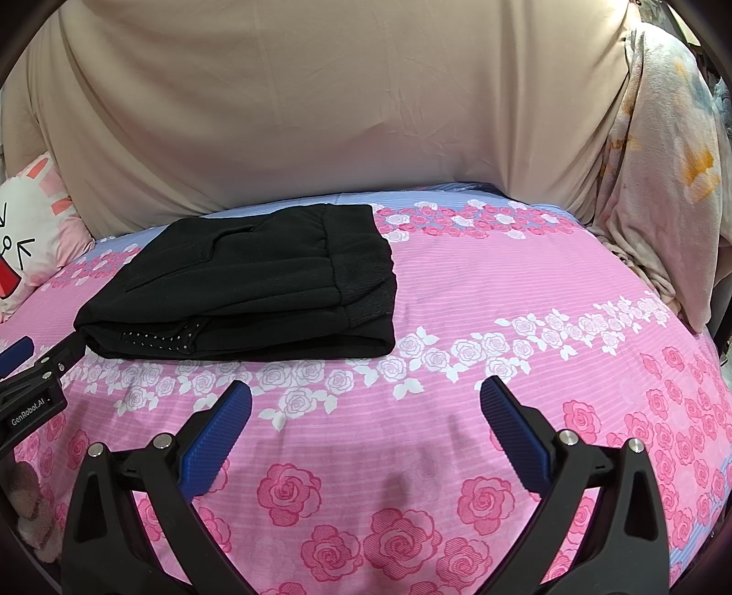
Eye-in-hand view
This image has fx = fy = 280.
**Depth-wise, which is further back, pixel column 418, row 241 or pixel column 358, row 373?**
pixel column 418, row 241

**How far from pixel column 472, row 231 is pixel column 509, row 122 in centimetres? Roughly is fine. Don't use digits.**
twenty-four centimetres

**Range to pixel column 441, row 473 in centimetres? Roughly is fine. Don't use digits.**
thirteen centimetres

**Is pixel column 303, row 511 less than 30 centimetres from the camera? (yes/no)**
yes

**Along the viewing direction, how far away is pixel column 509, row 122 in centimetres? Roughly is fine. Don't use digits.**
thirty-eight centimetres

